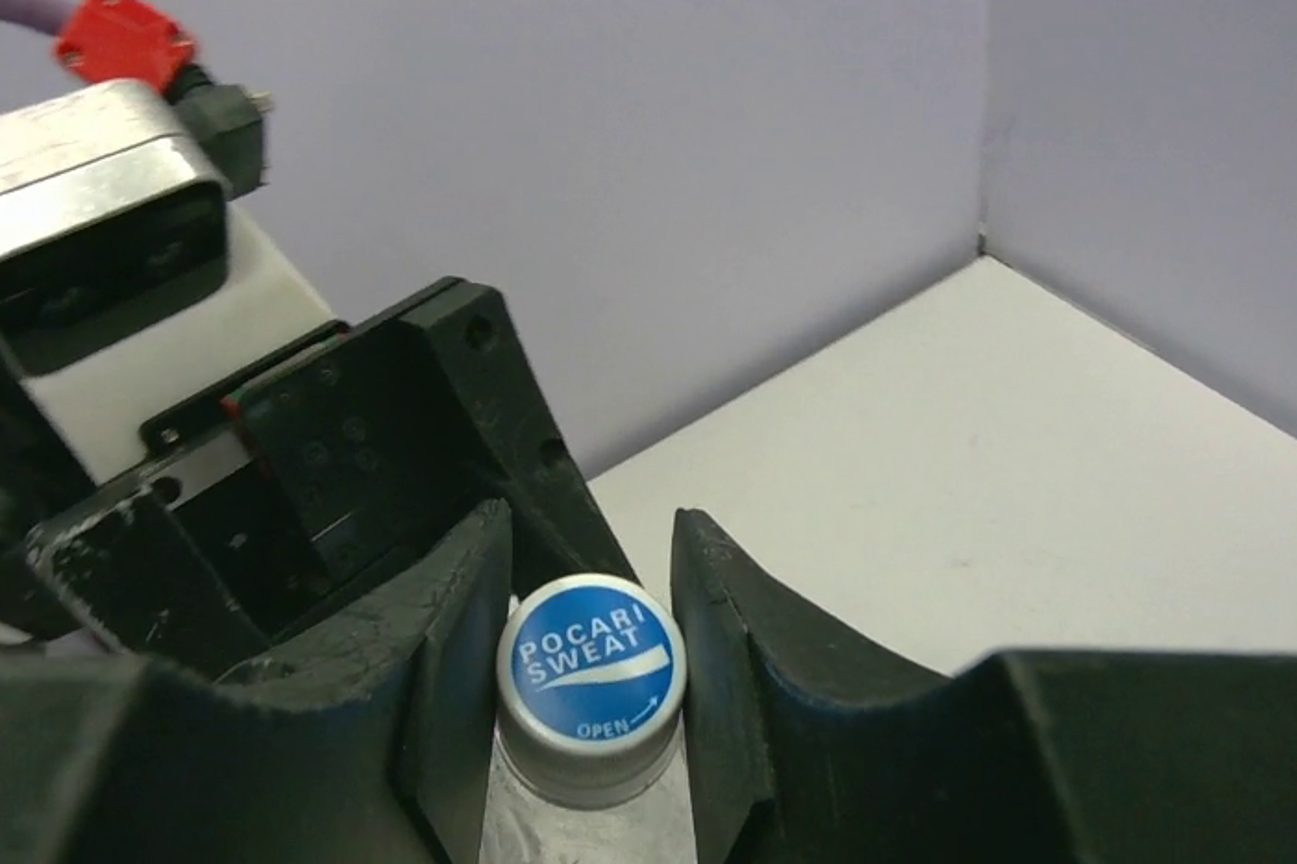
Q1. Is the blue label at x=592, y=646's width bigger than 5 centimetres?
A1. nope

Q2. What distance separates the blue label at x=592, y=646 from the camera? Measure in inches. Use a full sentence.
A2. Seen from the camera, the blue label at x=592, y=646 lies at a depth of 4.9 inches.

